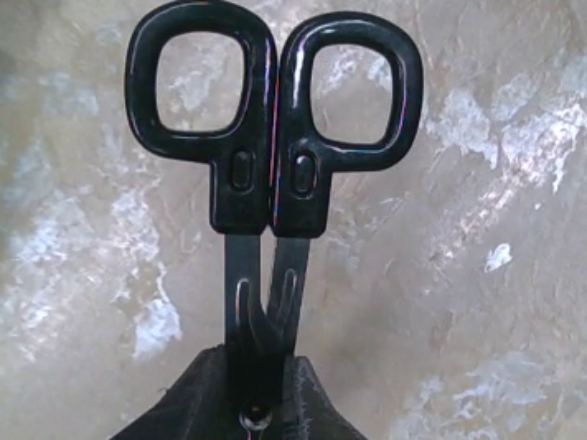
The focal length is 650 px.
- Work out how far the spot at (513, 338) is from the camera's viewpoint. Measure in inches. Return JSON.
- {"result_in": 8.3}
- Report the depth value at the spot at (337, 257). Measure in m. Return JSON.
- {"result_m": 0.212}
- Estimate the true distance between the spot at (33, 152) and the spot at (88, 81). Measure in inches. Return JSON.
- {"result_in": 1.2}
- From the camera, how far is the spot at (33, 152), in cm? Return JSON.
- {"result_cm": 21.6}
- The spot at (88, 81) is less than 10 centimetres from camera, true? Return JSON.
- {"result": false}
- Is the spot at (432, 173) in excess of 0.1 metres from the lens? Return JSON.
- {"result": true}
